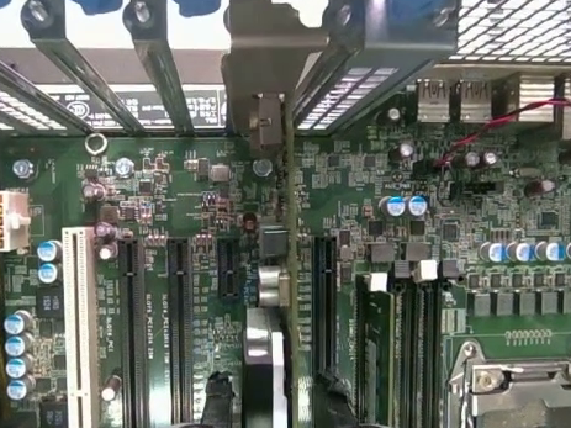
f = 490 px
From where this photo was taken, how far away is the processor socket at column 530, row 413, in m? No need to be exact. Around 0.22 m.
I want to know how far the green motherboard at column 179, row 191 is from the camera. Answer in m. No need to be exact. Looks like 0.21 m.
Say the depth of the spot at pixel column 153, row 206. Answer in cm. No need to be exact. Its depth is about 20 cm.
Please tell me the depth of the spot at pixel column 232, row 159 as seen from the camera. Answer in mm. Maybe 209 mm.
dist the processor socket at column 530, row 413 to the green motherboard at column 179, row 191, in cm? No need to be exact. I get 19 cm.
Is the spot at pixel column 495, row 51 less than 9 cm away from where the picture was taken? no
